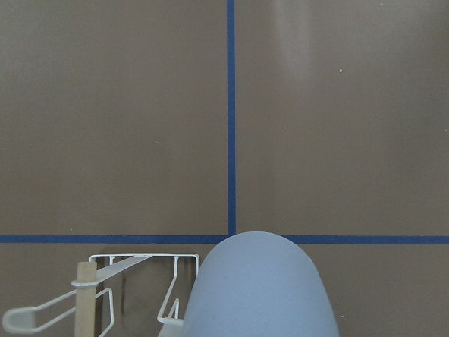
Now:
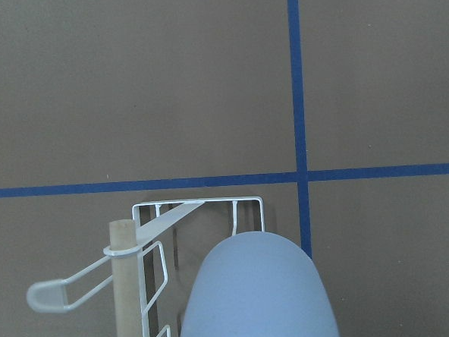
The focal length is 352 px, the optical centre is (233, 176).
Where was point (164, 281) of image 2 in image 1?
[111, 323]
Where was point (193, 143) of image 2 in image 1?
[147, 207]
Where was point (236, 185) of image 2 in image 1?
[178, 243]
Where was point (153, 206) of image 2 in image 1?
[107, 257]
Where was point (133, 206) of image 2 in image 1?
[91, 257]
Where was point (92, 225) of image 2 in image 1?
[51, 271]
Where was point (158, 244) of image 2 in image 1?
[108, 290]
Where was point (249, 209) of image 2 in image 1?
[188, 264]
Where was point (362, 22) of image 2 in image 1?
[279, 128]
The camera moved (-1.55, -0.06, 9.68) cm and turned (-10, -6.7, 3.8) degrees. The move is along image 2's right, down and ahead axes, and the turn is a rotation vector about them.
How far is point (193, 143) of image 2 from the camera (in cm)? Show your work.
In image 1: (147, 207)
Lens distortion: small
Without the rotation = (147, 207) rotated by (10, 6.7, -3.8) degrees = (190, 150)
Shift in y = 150 - 143 = 7 px, too small to triangulate
Depth: about 35.6 cm
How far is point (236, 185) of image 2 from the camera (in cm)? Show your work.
In image 1: (178, 243)
Lens distortion: small
Without the rotation = (178, 243) rotated by (10, 6.7, -3.8) degrees = (223, 182)
Shift in x = 223 - 236 = -13 px
Pixels from centre = 223 - 233 = -10 px
Depth = (focal length * move right - pixels from centre * move ahead) / shift = (352 * (-1.55) - (-10) * 9.68) / (-13) = (-545.6 - (-96.8)) / (-13) = -448.8 / (-13) = 34.5 cm
